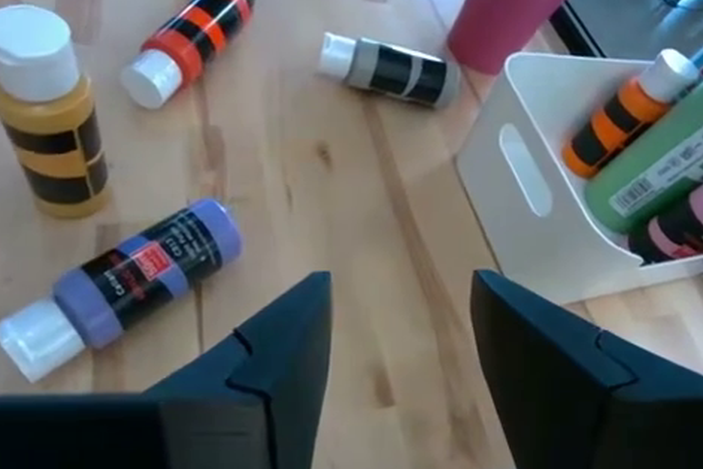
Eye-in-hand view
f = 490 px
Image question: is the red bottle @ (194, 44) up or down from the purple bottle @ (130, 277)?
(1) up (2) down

(1) up

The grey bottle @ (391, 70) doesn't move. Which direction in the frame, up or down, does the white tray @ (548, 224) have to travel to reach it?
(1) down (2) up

(2) up

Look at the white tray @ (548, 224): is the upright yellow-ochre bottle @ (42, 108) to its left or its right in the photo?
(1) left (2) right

(1) left

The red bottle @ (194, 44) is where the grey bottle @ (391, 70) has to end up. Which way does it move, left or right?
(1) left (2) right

(1) left

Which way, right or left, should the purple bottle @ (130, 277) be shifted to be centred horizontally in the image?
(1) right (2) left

(1) right

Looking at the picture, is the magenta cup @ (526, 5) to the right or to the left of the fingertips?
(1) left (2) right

(2) right

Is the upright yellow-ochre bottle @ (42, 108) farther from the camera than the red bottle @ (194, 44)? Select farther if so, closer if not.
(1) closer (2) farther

(1) closer

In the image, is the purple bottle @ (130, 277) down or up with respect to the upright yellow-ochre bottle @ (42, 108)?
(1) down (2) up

(1) down

